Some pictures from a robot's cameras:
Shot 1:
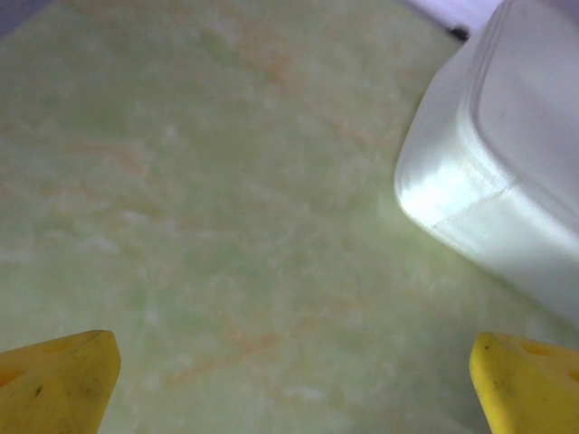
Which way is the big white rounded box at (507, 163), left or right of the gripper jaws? Looks like right.
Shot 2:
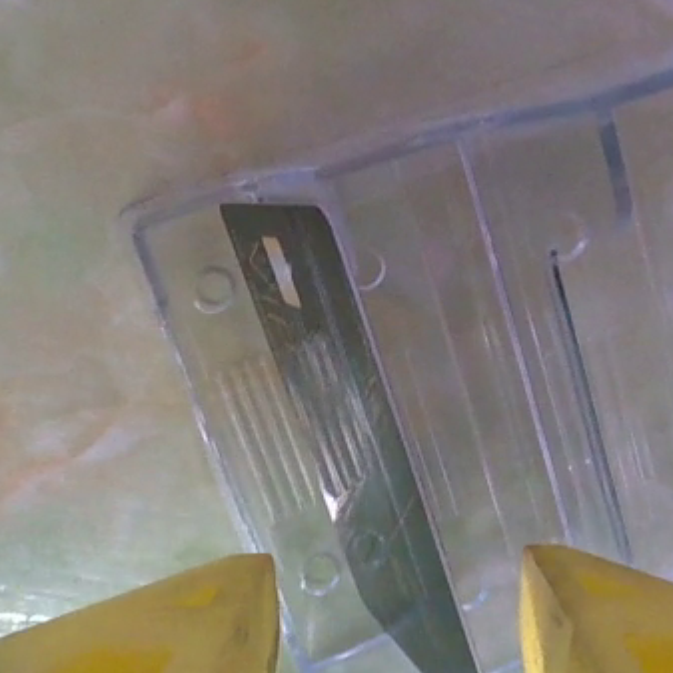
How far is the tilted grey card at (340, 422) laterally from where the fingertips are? Something like 1.1 cm to the left.
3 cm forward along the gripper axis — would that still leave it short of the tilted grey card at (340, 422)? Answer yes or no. Yes
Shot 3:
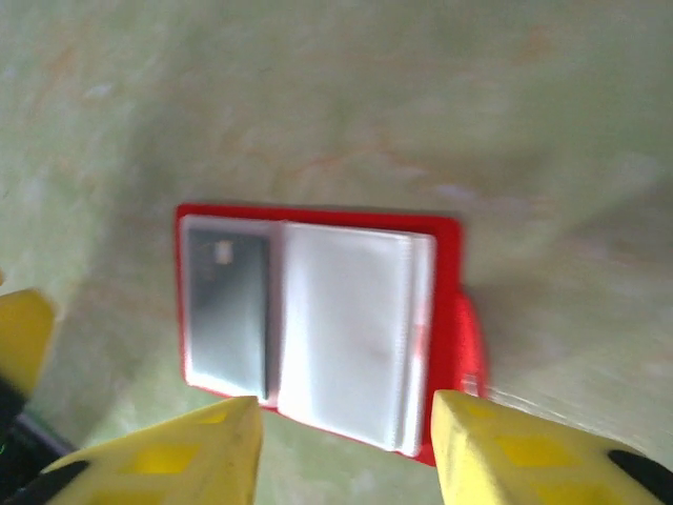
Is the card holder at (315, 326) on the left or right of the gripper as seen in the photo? Left, I think.
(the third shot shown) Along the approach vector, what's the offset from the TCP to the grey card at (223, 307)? About 11.8 cm along the axis.
